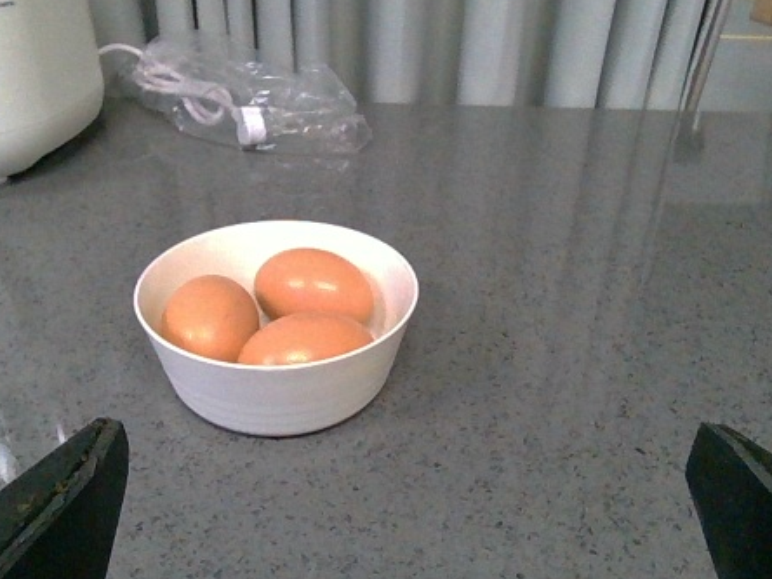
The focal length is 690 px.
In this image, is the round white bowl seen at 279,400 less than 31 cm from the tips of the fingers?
Yes
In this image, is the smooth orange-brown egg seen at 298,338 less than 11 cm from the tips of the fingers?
No
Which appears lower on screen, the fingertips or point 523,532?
Point 523,532
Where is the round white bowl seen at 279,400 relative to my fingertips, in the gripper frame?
3.1 cm to the left / 9.5 cm down / 12.5 cm forward
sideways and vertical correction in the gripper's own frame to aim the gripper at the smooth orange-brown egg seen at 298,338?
2.5 cm to the left / 8.0 cm down
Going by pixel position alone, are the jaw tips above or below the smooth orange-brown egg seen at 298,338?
Below
